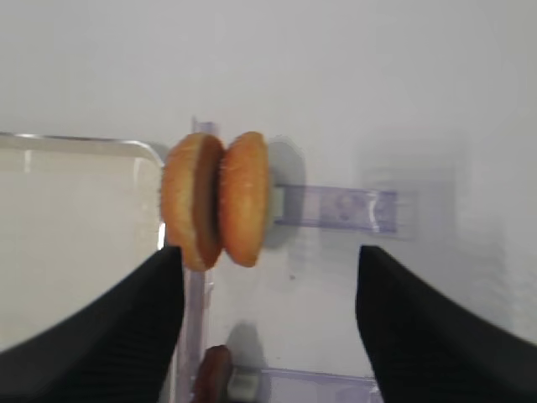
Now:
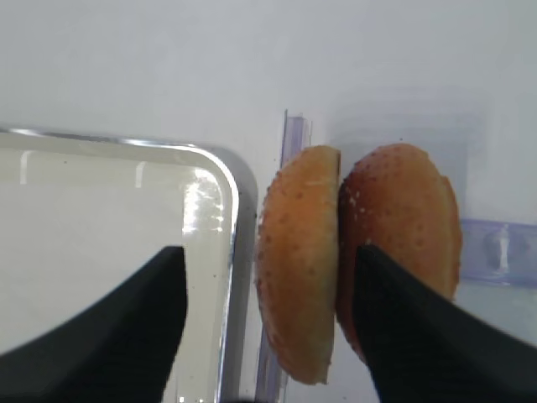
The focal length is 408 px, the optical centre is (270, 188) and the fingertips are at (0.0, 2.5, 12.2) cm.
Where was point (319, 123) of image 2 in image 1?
[223, 126]
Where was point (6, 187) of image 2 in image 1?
[8, 175]
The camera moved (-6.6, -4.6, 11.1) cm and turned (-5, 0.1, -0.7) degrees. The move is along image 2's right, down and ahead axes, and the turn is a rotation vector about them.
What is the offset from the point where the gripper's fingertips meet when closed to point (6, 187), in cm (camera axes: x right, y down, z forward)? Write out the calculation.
Match in image 1: (8, 175)
Lens distortion: small
With the camera's turn undone = (8, 175) rotated by (5, -0.1, 0.7) degrees = (6, 136)
Disparity in y = 136 − 187 = -51 px
Pixels from centre = 136 − 188 = -52 px
Depth = (focal length × move down − pixels from centre × move ahead) / disparity = (408 × (-4.6) − (-52) × 11.1) / (-51) = (-1876.8 − (-577.2)) / (-51) = -1299.6 / (-51) = 25.5 cm
Right of the camera ≈ -16.3 cm
Down from the camera ≈ 0.0 cm
From the fingertips = (right, down, depth) − fingertips = (-16.3, 0.0, 25.5) − (0.0, 2.5, 12.2) = (-16.3, -2.5, 13.3) cm
Between the fingers? no
